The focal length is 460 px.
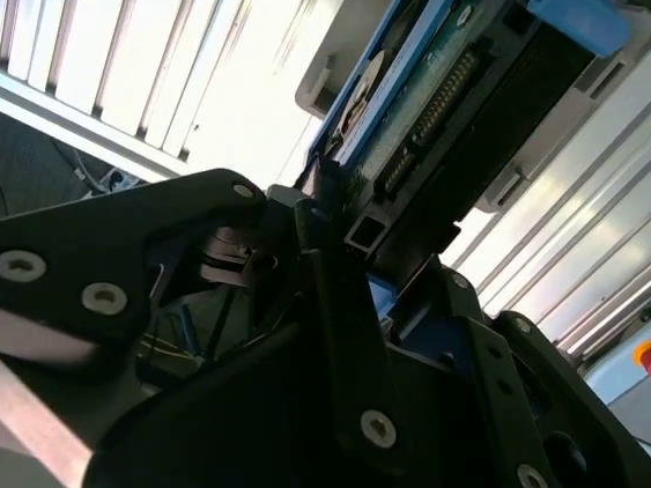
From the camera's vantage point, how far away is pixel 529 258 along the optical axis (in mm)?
449

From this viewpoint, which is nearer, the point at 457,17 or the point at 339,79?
the point at 457,17

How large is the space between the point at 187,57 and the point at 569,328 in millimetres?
469

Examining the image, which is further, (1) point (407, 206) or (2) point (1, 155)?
(2) point (1, 155)

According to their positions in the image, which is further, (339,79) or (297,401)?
(339,79)

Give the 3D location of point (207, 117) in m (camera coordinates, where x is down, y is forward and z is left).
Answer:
(-0.109, 0.393, 0.101)

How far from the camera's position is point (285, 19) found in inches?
13.58

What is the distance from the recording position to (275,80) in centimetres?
37.1

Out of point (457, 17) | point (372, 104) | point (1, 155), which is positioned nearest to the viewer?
point (457, 17)

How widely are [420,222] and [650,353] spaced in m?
0.45

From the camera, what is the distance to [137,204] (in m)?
0.09

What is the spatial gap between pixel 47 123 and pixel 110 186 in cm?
102.3

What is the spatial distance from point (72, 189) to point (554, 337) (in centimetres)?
138.2

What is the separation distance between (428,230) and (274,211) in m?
0.04

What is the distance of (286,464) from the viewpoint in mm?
65

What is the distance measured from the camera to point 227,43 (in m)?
0.36

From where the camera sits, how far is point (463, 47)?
0.10 metres

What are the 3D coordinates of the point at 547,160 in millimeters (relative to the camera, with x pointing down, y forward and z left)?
(-73, 390, -193)

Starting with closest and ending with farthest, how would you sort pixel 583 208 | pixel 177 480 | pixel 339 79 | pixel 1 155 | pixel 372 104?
pixel 177 480
pixel 372 104
pixel 339 79
pixel 583 208
pixel 1 155

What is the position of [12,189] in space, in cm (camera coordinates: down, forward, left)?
(-16.9, 140.4, 95.9)

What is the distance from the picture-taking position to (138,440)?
59 millimetres

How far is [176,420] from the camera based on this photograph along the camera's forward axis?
0.06 m

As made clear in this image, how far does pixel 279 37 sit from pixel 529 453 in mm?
346
